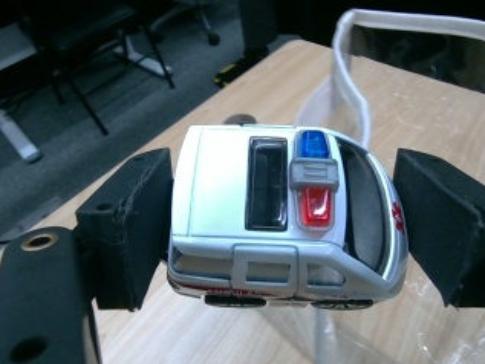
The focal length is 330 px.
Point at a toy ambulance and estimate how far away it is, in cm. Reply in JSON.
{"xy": [283, 217], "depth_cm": 8.0}
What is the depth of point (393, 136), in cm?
43.6
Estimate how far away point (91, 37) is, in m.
1.404
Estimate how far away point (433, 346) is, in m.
0.278
